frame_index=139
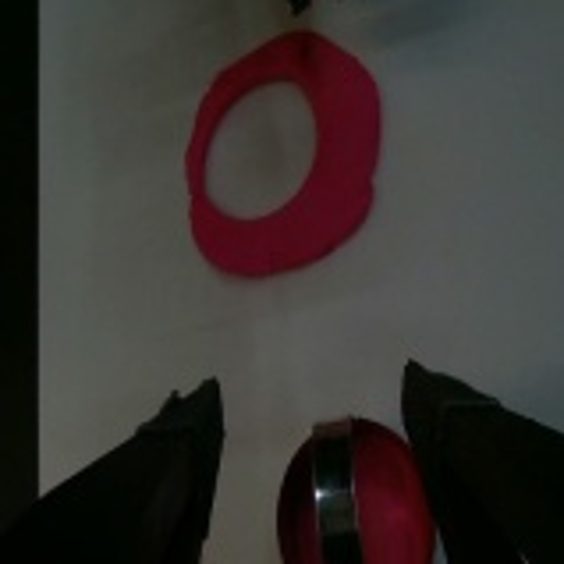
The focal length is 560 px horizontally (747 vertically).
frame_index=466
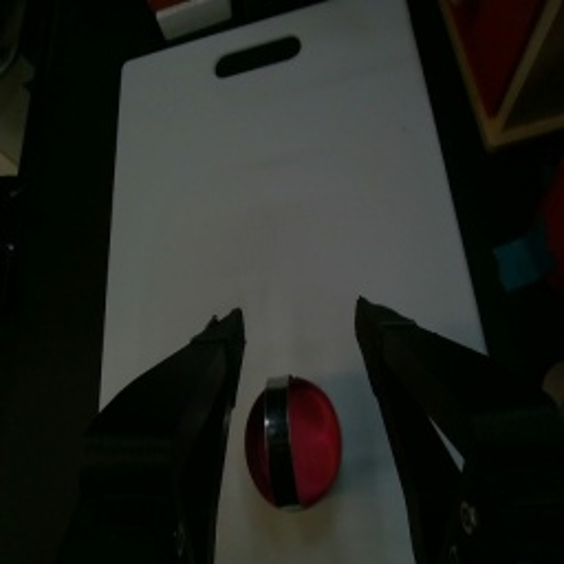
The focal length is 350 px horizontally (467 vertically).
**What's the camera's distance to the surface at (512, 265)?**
212 mm

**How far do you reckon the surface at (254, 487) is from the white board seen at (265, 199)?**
150 mm

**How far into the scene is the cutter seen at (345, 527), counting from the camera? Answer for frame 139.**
148 mm

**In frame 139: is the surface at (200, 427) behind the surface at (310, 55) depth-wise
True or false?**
False

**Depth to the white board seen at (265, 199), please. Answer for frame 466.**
262 mm

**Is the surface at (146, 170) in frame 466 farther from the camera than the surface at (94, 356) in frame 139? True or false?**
True

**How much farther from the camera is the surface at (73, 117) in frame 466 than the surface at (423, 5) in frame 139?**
90 mm

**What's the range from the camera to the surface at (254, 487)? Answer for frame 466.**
208 mm

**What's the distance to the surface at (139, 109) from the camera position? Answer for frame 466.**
318 mm

